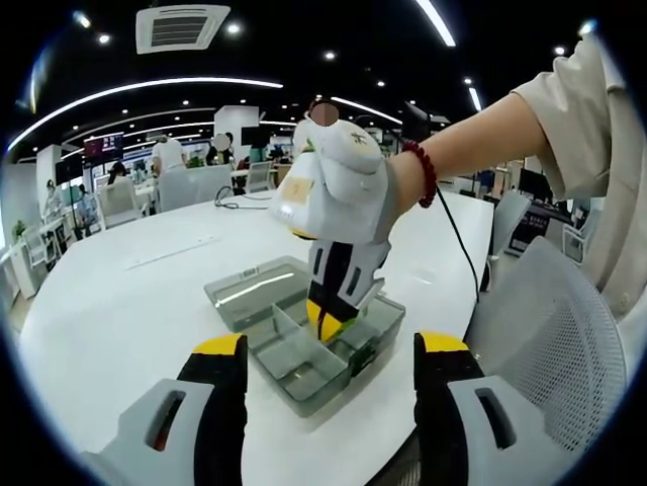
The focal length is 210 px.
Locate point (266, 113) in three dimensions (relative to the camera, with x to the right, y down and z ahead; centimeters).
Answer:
(-178.4, -366.8, 511.7)

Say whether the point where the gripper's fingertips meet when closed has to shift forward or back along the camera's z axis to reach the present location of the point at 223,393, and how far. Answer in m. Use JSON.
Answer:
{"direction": "back", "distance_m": 0.061}

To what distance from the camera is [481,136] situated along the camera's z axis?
12.6 centimetres

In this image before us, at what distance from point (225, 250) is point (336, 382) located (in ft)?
1.348

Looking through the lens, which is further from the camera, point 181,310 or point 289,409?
point 181,310

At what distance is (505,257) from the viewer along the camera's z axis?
2084mm

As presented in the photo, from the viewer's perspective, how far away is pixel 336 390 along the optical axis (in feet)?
0.523

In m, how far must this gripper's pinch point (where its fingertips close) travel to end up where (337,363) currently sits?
0.065

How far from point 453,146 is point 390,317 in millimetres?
194

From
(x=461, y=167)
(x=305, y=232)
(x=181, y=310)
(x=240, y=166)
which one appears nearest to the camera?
(x=305, y=232)

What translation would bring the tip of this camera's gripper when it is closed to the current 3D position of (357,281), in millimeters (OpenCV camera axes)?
(20, -26, 58)

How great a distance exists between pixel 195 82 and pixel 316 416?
5325mm

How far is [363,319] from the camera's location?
0.271 meters

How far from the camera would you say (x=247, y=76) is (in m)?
3.264

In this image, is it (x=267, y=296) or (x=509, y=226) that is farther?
(x=509, y=226)

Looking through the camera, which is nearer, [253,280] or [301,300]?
[301,300]

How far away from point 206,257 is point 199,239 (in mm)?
136

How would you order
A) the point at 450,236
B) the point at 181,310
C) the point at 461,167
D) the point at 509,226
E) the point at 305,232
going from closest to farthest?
1. the point at 305,232
2. the point at 461,167
3. the point at 181,310
4. the point at 450,236
5. the point at 509,226

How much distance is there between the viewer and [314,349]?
0.185 metres

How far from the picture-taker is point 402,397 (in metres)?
0.161

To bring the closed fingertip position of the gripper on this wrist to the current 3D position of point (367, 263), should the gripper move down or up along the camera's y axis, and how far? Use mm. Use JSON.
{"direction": "up", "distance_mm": 42}

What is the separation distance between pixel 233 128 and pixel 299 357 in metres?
5.938

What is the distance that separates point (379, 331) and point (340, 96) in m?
5.887

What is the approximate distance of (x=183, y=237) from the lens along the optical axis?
0.530 metres

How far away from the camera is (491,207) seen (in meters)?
1.193

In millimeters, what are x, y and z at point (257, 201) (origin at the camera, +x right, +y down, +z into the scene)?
(-332, -187, 939)

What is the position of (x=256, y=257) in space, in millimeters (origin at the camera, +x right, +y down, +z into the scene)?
(-155, 33, 436)
